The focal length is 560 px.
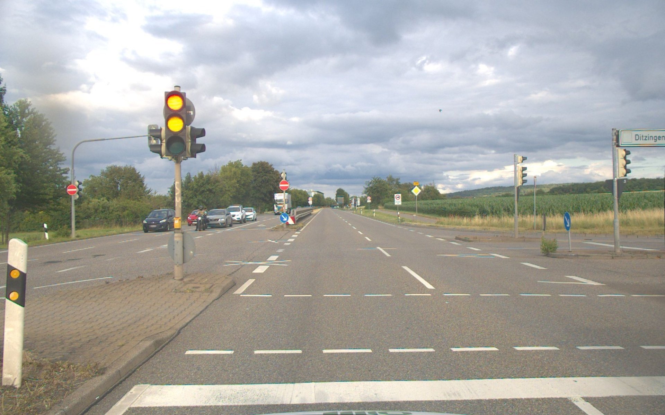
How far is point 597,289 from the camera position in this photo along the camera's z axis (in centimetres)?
1060

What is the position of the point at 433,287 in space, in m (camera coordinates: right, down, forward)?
(1.82, 1.51, 10.58)

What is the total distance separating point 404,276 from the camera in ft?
40.6

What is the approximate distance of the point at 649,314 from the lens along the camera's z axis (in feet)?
26.7

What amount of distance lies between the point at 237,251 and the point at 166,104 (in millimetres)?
9671

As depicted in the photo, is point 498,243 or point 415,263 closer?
point 415,263

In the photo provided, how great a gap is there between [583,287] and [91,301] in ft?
29.4

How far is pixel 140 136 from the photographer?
34868 millimetres

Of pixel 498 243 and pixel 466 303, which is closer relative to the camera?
pixel 466 303

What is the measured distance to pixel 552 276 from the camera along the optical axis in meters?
12.6

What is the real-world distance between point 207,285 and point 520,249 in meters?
13.7

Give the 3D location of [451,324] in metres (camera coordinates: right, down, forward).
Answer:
(1.47, 1.49, 7.24)

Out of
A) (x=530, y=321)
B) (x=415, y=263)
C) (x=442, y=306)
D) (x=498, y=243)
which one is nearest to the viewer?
(x=530, y=321)

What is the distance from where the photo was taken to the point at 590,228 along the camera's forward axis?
108 ft

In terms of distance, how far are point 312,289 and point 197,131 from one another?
11.6 feet

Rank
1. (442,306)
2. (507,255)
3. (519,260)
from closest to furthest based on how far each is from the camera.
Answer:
(442,306) → (519,260) → (507,255)

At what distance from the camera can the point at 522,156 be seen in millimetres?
25783

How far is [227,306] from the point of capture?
8568mm

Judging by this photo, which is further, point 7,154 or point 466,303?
point 7,154

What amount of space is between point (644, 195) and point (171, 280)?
162ft

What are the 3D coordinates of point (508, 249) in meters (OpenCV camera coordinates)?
(6.24, 1.58, 20.46)

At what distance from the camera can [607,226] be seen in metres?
32.7

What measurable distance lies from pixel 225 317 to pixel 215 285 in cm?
230
